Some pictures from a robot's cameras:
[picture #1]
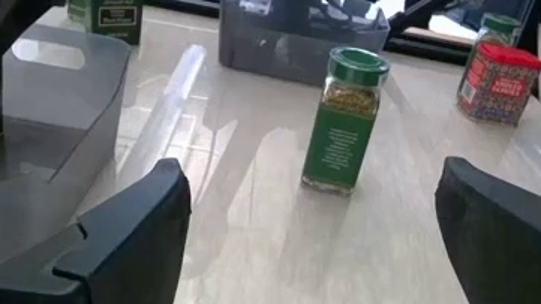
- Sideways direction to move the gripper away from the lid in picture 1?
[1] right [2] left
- 2
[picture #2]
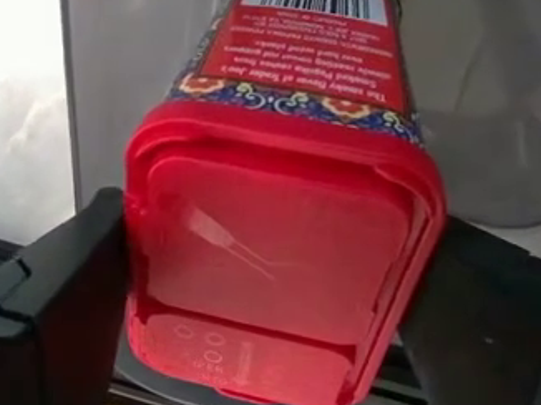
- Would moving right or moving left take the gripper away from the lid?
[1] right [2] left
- 1
